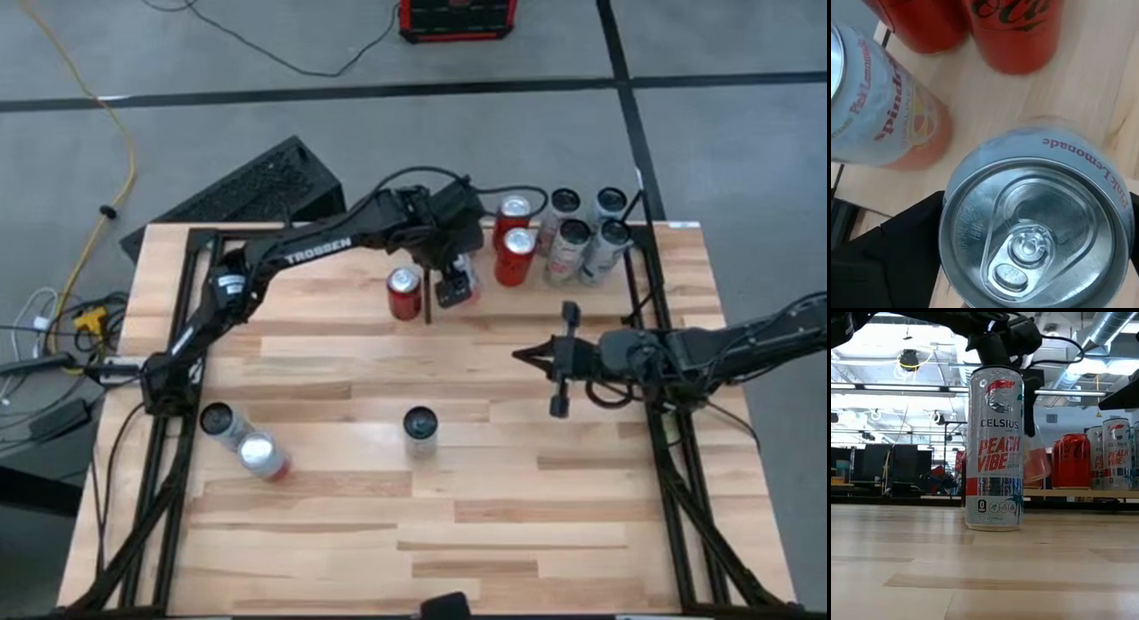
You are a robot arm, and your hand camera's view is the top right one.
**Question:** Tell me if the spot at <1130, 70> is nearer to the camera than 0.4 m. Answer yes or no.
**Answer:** yes

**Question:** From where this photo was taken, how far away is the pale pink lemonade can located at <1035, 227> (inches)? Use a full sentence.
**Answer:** Looking through the camera, the pale pink lemonade can located at <1035, 227> is about 3.3 in away.

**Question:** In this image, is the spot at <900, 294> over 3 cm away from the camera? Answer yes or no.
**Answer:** yes

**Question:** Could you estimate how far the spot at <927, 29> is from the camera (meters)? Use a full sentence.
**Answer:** Along the camera's viewing axis, the spot at <927, 29> is 0.183 m out.

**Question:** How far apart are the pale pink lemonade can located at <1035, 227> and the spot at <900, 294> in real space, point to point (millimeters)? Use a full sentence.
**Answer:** Between the pale pink lemonade can located at <1035, 227> and the spot at <900, 294>, the distance is 40 mm.

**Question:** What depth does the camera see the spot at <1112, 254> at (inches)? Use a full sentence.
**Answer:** Seen from the camera, the spot at <1112, 254> lies at a depth of 3.1 in.

